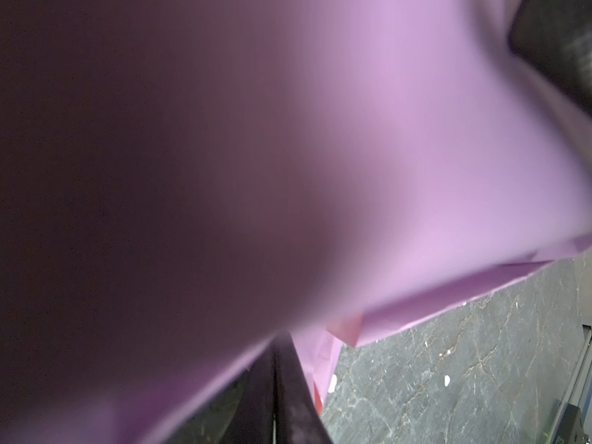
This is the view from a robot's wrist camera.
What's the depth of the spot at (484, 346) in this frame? 22.5 cm
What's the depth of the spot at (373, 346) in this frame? 13.9 cm
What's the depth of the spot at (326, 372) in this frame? 11.6 cm
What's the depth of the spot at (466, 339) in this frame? 20.6 cm
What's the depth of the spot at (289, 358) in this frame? 8.1 cm
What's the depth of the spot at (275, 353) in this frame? 8.2 cm
